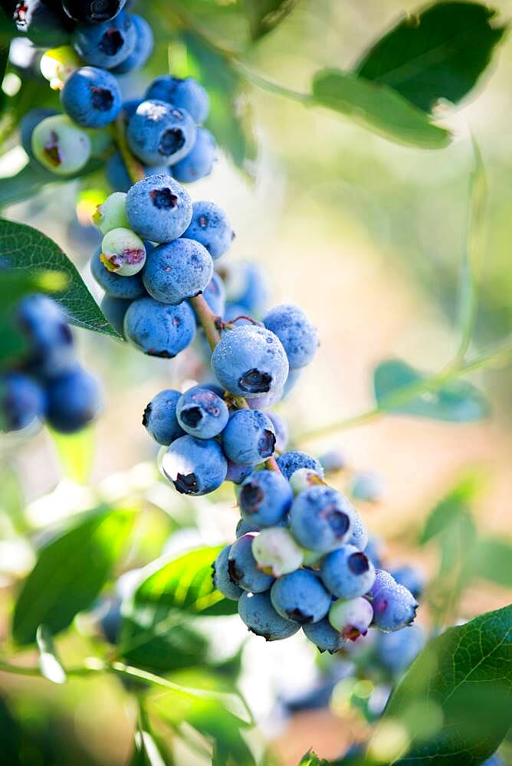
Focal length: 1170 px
Query: How far off is the ripe blue berry seen at (250, 361) from the green leaf seen at (378, 109)?
(A) 0.07 m
(B) 0.04 m
(C) 0.15 m
(D) 0.32 m
Result: A
Query: what depth is the unripe green berry seen at (60, 145) at
(A) 0.63 m
(B) 0.16 m
(C) 0.25 m
(D) 0.40 m
Result: C
Query: How far does the camera sit from the ripe blue berry seen at (250, 361)?
(A) 0.45 m
(B) 0.22 m
Result: B
Query: How far does the green leaf seen at (378, 109) lie from the point of view of this shot?
(A) 0.70 m
(B) 0.42 m
(C) 0.26 m
Result: C
Query: Relative to the camera, is point (413, 43) farther off than point (451, 648)?
(A) Yes
(B) No
Result: A
Query: How far away from the viewer does point (151, 247) sit?
(A) 0.15 m
(B) 0.23 m
Result: B
Query: If I'm looking through this camera, how far away is point (38, 327)?
(A) 0.33 m
(B) 0.71 m
Result: A
Query: dist point (451, 648) to point (38, 327)?
(A) 0.27 m
(B) 0.15 m
Result: B
